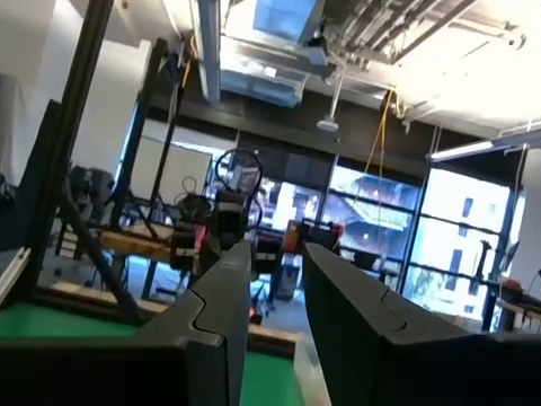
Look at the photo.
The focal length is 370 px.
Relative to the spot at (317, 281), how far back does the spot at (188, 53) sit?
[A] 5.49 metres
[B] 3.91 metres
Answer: [B] 3.91 metres
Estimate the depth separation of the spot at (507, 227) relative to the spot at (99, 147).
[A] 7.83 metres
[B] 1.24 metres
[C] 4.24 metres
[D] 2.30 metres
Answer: [B] 1.24 metres
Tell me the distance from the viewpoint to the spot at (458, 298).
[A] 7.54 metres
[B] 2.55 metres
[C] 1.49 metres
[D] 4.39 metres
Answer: [D] 4.39 metres
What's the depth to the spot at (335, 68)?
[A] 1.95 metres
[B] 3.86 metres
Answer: [B] 3.86 metres
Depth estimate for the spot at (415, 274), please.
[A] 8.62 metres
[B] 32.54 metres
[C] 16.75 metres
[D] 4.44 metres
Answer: [D] 4.44 metres
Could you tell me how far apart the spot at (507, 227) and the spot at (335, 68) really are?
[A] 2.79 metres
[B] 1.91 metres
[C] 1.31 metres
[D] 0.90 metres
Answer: [A] 2.79 metres
